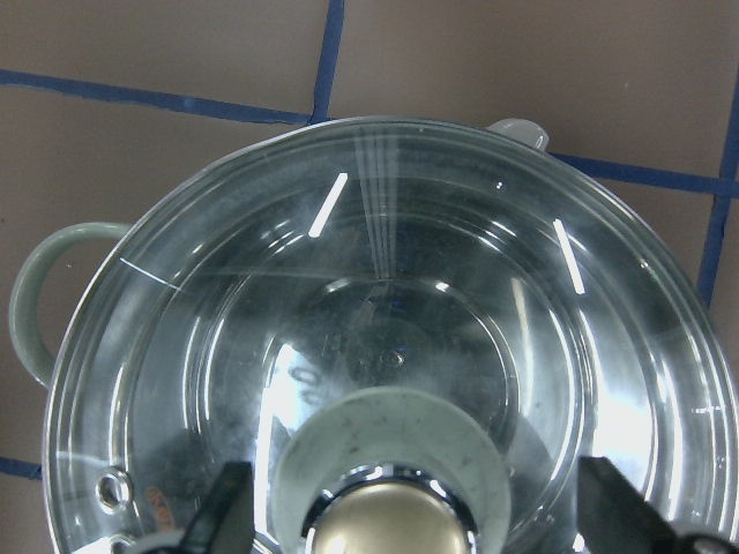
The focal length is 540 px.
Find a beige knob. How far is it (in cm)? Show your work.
Pixel: (388, 518)
Edge pixels: (321, 518), (455, 518)
Apparent size = 455 − 321 = 134 px
Actual size ≈ 3.2 cm
Distance from the camera = focal length × actual size / apparent size = 540 × 3.2 / 134 = 12.9 cm
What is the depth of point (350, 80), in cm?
31.5
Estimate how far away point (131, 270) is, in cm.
18.7
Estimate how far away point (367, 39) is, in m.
0.314
